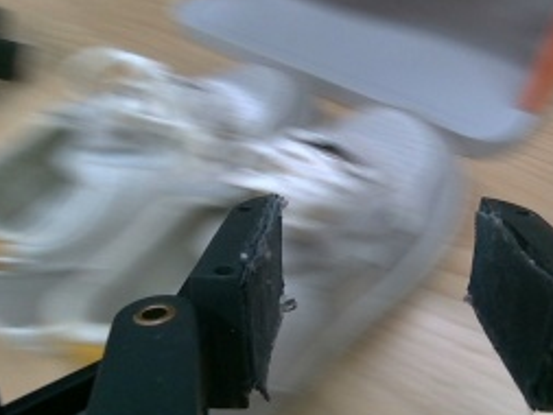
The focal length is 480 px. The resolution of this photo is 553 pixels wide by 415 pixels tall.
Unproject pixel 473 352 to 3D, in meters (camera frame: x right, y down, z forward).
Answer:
(0.070, 0.052, 0.160)

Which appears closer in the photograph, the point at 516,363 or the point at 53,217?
the point at 516,363

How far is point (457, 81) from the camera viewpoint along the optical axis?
235mm

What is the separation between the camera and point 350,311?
16.9cm

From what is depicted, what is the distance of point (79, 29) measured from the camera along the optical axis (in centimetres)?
35.7

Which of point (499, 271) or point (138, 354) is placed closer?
point (138, 354)

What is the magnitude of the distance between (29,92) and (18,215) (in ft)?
0.470

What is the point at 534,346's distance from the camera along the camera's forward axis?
0.073 m

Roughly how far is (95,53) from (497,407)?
0.312 meters

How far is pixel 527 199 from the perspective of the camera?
0.639 ft

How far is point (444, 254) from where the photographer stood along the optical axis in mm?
187

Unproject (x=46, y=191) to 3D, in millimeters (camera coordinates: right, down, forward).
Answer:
(-93, -7, 209)

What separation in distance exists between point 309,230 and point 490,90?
144 millimetres

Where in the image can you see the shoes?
(210, 212)

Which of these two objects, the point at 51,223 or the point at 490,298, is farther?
the point at 51,223

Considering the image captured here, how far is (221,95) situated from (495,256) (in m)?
0.139

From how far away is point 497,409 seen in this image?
0.147 m

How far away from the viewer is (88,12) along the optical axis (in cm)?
37.1
